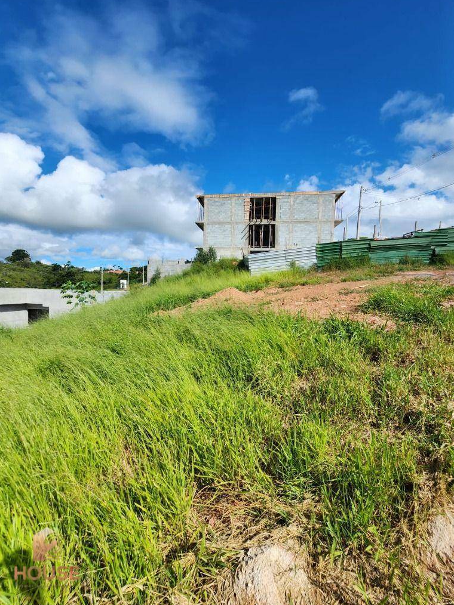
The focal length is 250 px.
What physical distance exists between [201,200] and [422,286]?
26.0m

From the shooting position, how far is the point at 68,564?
3.39 ft

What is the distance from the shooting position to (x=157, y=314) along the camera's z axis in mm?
5332

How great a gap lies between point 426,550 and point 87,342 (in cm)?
411

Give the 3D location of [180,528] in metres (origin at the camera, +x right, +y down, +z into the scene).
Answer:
(-0.22, 1.07, 1.17)

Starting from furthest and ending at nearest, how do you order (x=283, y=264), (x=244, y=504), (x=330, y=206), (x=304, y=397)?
(x=330, y=206) > (x=283, y=264) > (x=304, y=397) > (x=244, y=504)

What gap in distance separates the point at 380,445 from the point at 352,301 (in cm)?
306

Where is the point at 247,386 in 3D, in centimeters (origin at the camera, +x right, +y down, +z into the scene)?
(17, 70, 208)

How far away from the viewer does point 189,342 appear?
321cm

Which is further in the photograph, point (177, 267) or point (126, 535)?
point (177, 267)

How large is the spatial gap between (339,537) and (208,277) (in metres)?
12.7

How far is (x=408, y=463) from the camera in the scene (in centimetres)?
131

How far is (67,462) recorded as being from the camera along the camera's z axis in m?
1.46

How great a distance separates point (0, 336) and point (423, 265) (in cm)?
1387

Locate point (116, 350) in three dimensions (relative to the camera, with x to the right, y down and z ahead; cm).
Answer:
(-147, 64, 332)

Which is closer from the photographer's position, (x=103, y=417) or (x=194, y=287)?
(x=103, y=417)

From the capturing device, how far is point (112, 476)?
140 cm

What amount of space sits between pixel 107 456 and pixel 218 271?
14247 mm

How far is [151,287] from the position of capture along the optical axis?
13002 mm

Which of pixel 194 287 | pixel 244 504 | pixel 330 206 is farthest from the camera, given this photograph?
pixel 330 206

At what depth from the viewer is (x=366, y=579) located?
99 centimetres

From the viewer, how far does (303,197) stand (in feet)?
83.1

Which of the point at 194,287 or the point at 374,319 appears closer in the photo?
the point at 374,319
